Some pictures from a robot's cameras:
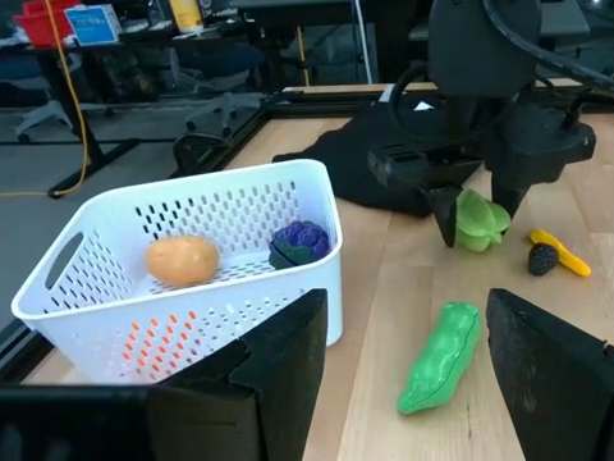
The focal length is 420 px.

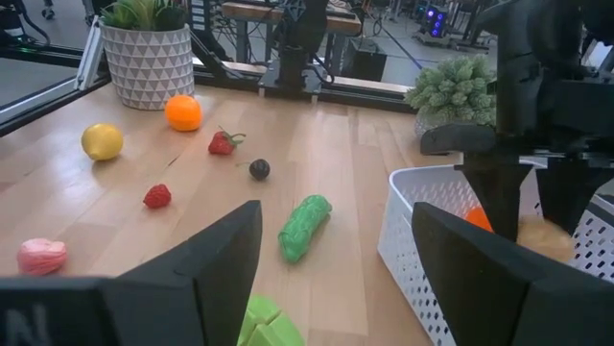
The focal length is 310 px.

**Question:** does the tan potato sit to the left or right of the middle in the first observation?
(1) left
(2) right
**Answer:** (1) left

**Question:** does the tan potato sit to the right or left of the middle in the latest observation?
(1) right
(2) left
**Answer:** (1) right

